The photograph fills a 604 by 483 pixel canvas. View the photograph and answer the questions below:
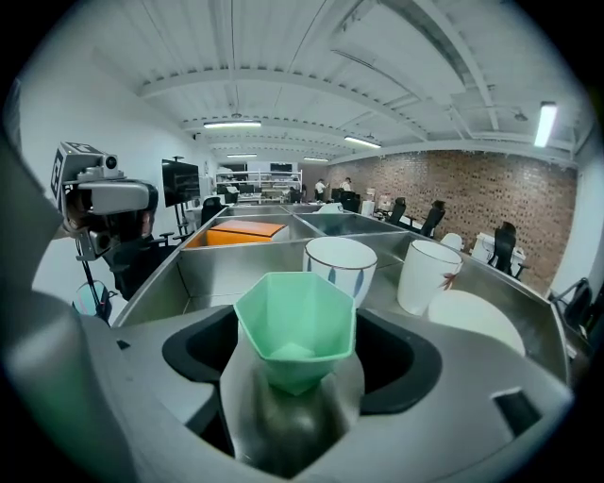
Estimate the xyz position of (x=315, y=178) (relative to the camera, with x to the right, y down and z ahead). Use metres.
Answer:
(0.742, -2.517, 5.475)

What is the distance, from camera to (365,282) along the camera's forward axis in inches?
5.03

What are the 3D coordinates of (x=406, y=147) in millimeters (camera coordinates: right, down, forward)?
(2974, -2551, 2922)

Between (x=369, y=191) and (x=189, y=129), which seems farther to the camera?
(x=369, y=191)

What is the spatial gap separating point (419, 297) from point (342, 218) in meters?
0.356

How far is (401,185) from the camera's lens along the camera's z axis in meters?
3.365

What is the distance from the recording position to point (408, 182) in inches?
124.32

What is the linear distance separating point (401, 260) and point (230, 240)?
0.390 m

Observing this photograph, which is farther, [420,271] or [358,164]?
[358,164]

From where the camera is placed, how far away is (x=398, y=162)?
3.289 m

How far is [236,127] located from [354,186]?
455.0 cm

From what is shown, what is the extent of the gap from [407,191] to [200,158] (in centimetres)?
627.1

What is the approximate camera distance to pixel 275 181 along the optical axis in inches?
209.48

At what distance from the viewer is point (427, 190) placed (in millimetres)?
2708

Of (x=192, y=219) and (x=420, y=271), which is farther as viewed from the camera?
(x=192, y=219)

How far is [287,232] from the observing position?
0.303 metres

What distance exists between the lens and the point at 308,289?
98mm
